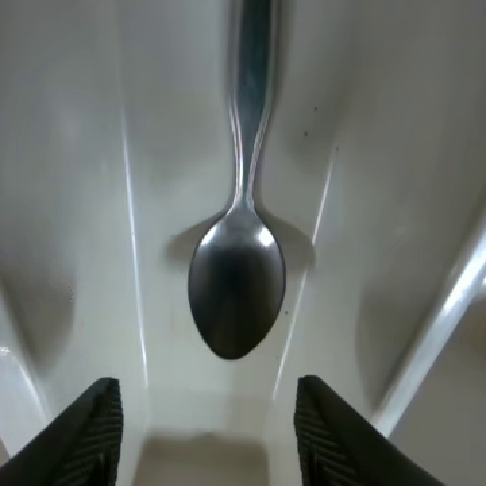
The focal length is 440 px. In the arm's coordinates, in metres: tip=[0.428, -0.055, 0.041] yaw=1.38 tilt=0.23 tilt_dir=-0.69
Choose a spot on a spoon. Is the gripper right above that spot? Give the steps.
Spoon: at (235, 281)
Going straight down, the gripper lands at: (222, 294)
Error right in the image ≈ 0.003 m
Error up in the image ≈ 0.004 m
Image right, in the arm's axes = (cos(yaw), sin(yaw)) = (cos(1.38), sin(1.38)) = (0.190, 0.982)
Image up, in the arm's axes = (-sin(yaw), cos(yaw)) = (-0.982, 0.190)
Move = error right × image right + error up × image up = 0.003 × (0.190, 0.982) + 0.004 × (-0.982, 0.190) = (-0.003, 0.004) m
Target = tip + move = (0.428, -0.055) + (-0.003, 0.004) = (0.425, -0.051) m
Distance to move = √((-0.003)² + 0.004²) = 0.005 m
Lined up (within 0.02 m)? 0.005 < 0.02, so yes
